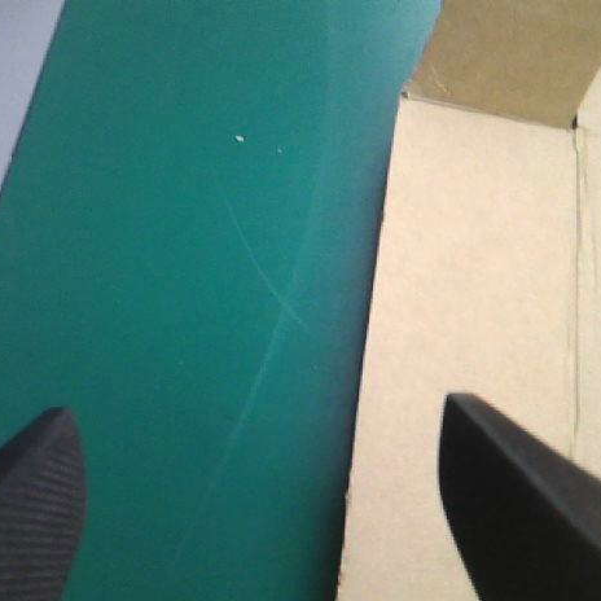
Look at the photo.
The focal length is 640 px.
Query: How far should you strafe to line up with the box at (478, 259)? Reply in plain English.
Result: Compared with the fingertips, the box at (478, 259) sits off to the side by 117 mm to the right.
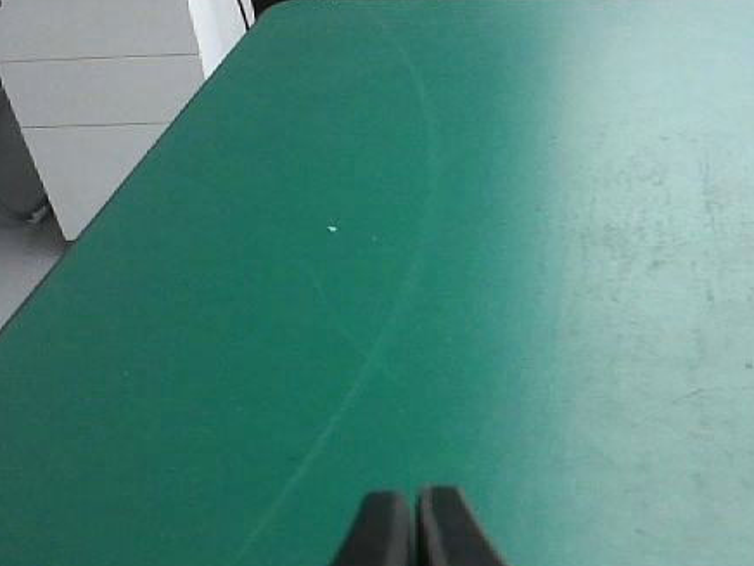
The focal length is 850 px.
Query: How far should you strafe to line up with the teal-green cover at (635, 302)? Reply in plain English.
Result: Compared with the fingertips, the teal-green cover at (635, 302) sits off to the side by 114 mm to the right.
